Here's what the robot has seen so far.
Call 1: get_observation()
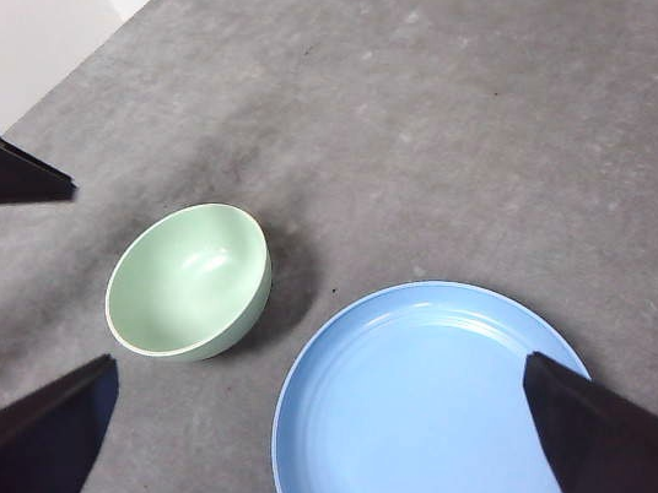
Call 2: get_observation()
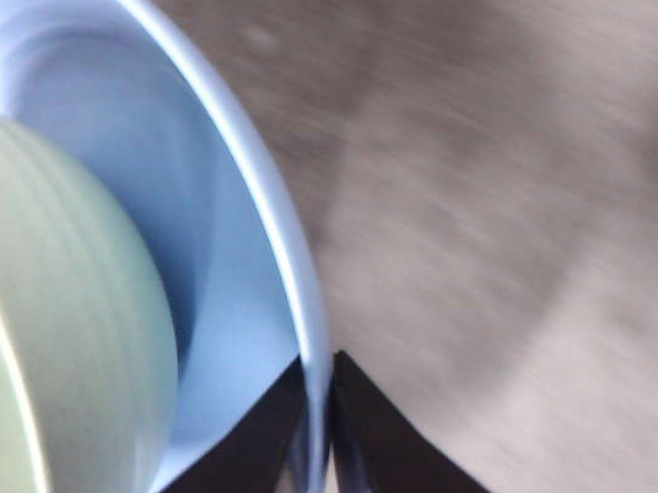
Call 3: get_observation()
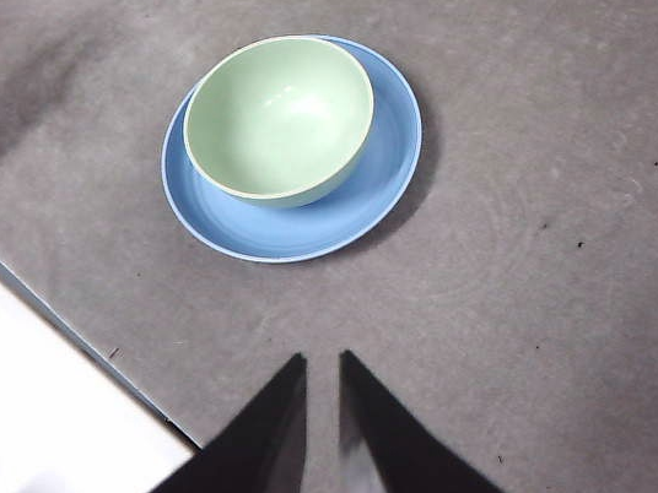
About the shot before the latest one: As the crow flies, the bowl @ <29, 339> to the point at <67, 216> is 30 mm.
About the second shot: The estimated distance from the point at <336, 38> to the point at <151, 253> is 91 mm.
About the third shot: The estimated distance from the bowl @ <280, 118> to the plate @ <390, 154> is 95 mm.
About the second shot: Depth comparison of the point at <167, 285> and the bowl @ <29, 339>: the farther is the point at <167, 285>.
